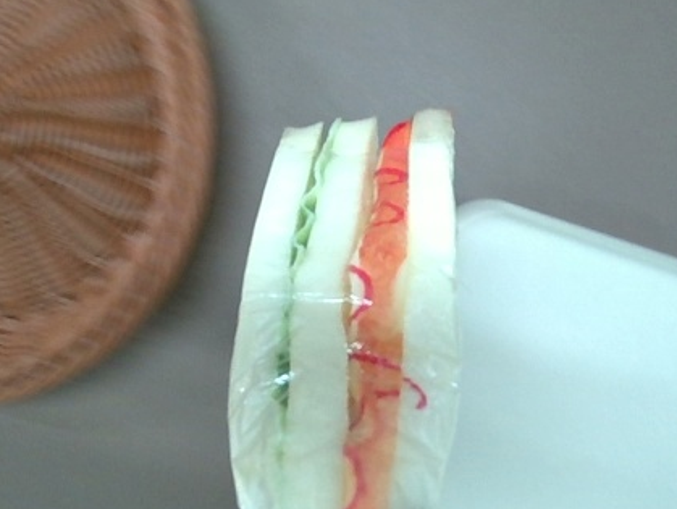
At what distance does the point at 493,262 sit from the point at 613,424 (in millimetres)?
123

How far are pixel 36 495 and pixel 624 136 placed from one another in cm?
41.4

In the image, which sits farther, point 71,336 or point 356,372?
point 71,336

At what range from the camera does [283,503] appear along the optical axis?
0.117m

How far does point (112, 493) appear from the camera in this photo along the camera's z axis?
1.279 ft

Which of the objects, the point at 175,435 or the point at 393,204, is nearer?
the point at 393,204

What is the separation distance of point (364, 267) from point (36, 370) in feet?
0.802

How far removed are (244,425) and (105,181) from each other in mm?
261

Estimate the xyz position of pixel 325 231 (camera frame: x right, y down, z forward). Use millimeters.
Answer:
(-3, -5, 157)

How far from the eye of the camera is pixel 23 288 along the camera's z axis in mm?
365

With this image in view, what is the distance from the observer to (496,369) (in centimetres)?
36.2

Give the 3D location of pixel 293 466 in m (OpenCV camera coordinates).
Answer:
(-0.009, 0.041, 0.121)

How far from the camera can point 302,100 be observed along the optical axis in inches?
14.09

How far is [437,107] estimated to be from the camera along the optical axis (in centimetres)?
35.4

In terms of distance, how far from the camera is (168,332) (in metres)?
0.376

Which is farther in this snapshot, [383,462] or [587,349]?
[587,349]

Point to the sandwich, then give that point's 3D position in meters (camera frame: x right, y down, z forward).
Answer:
[349,387], at (0.002, 0.028, 0.129)

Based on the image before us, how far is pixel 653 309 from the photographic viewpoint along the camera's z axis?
1.153 ft
